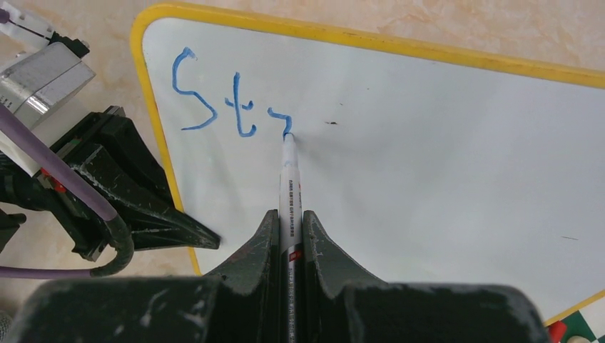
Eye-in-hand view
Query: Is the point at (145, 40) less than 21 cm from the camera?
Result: Yes.
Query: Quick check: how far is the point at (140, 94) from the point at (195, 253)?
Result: approx 20.8 cm
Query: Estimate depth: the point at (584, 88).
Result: 13.9 cm or so.
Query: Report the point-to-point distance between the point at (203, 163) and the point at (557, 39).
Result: They're about 43.3 cm apart.
